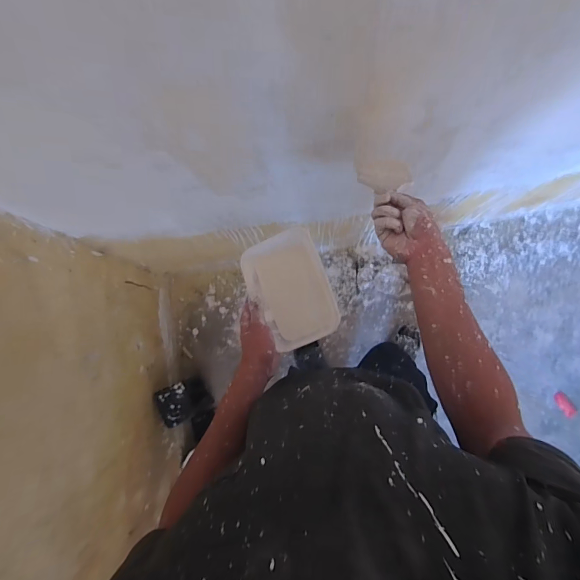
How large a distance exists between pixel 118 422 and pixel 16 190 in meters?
0.606

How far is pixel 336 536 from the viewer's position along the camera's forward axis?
8.47 inches

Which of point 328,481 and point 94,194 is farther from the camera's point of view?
point 94,194

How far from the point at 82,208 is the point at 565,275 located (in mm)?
1678

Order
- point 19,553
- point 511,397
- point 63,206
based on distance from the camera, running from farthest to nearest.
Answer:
point 63,206, point 19,553, point 511,397

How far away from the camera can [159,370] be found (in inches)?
50.33

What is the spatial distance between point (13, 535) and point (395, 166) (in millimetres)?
879

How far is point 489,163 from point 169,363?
1203 millimetres

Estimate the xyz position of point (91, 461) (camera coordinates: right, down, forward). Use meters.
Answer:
(-0.456, 0.394, 0.838)

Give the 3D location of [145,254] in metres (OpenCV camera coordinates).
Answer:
(-0.507, -0.124, 1.284)

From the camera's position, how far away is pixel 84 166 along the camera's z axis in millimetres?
831

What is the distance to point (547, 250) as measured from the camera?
1.437m

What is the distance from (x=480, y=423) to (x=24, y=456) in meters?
0.742

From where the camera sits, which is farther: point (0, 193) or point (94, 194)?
point (94, 194)

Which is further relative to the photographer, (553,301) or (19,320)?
(553,301)

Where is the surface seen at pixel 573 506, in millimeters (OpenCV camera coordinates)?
(185, 141, 238)

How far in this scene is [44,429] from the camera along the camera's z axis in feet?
2.316

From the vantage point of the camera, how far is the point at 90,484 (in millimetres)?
820

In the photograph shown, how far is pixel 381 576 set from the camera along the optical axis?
0.629 ft

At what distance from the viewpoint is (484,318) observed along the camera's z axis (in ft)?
4.555

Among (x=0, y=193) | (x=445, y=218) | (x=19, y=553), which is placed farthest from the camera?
(x=445, y=218)

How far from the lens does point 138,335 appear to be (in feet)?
3.794

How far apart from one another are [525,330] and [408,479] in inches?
54.18
